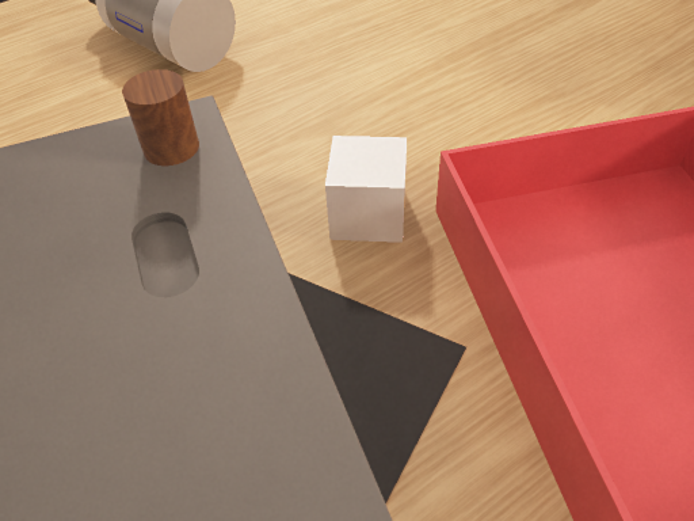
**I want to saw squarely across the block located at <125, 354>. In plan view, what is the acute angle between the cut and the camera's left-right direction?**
about 18 degrees

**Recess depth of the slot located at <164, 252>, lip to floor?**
about 0.4 centimeters

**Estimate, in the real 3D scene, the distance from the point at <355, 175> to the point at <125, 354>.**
about 13.2 centimeters

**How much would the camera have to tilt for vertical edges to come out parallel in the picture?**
about 49 degrees

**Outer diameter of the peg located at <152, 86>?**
about 2.0 centimeters

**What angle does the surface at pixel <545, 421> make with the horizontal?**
about 90 degrees

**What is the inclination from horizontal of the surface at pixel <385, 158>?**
about 0 degrees

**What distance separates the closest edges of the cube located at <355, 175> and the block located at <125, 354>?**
about 3.4 centimeters

